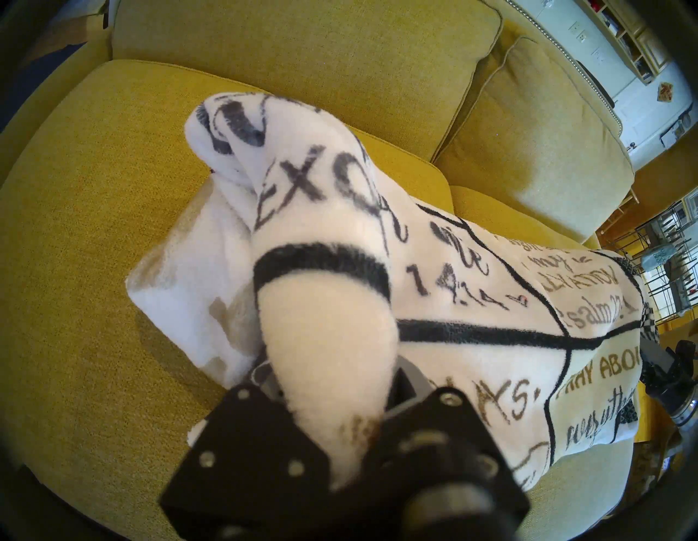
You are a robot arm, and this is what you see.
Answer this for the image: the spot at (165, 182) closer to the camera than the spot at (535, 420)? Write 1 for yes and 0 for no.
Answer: 0
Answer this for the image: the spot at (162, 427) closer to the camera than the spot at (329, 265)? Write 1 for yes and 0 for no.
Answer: 0
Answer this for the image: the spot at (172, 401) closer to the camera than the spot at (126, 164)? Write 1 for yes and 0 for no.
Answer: 1
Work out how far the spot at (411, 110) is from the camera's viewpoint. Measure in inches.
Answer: 16.8 in
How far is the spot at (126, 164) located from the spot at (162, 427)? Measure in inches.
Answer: 9.2 in
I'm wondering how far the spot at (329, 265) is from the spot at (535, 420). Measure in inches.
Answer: 8.2 in
